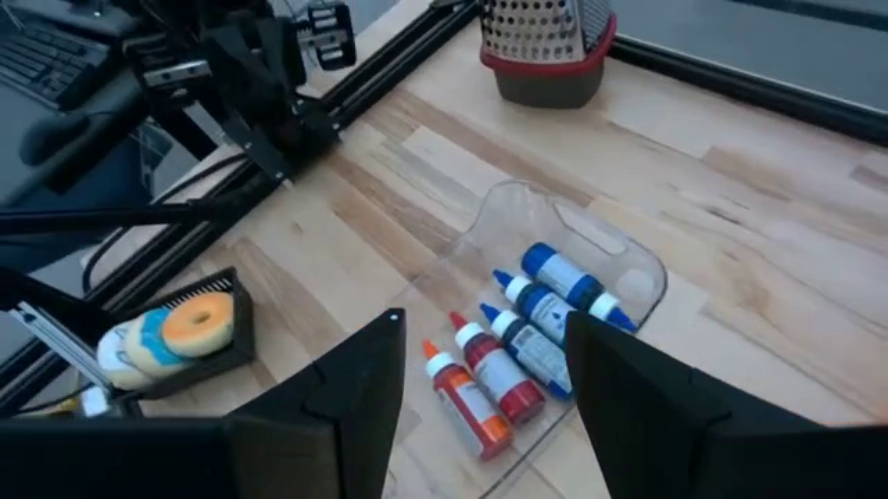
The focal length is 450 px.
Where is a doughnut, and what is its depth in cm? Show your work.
Pixel: (199, 326)
Edges: (164, 325), (232, 325)
Apparent size = 232 - 164 = 68 px
Actual size ≈ 7.7 cm
Depth = focal length * actual size / apparent size = 450 * 7.7 / 68 = 51.0 cm
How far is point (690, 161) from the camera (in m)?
0.488
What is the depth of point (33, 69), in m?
0.906
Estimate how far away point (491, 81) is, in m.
0.649
